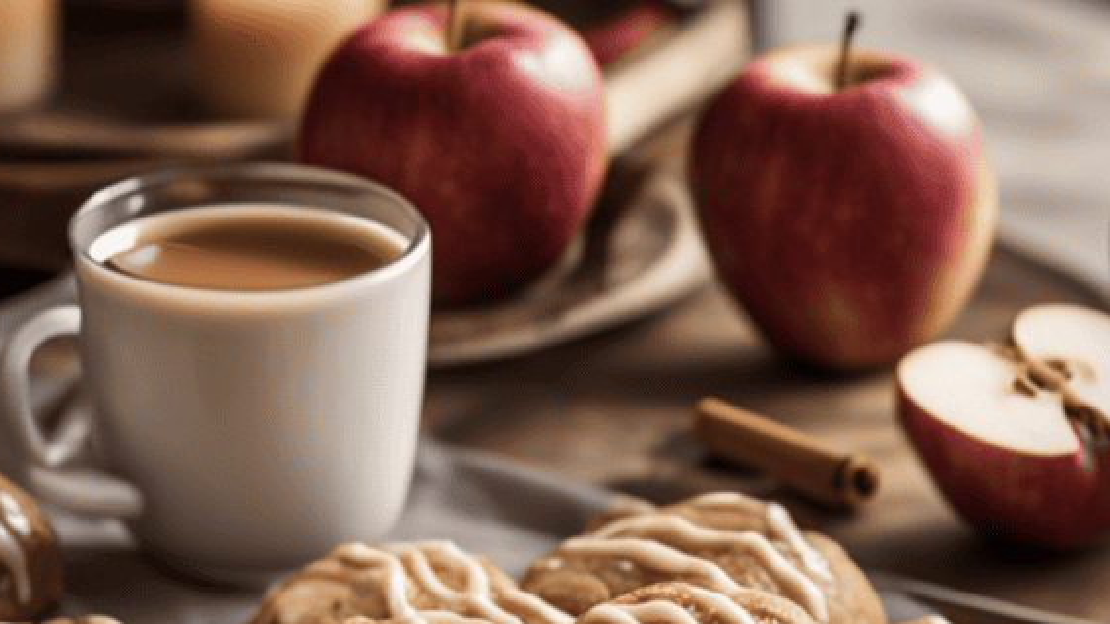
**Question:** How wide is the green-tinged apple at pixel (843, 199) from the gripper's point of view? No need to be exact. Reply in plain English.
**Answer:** About 0.08 meters across.

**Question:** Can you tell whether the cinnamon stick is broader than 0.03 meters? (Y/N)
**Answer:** N

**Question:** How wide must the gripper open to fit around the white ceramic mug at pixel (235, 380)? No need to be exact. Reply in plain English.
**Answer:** Just about 0.10 meters.

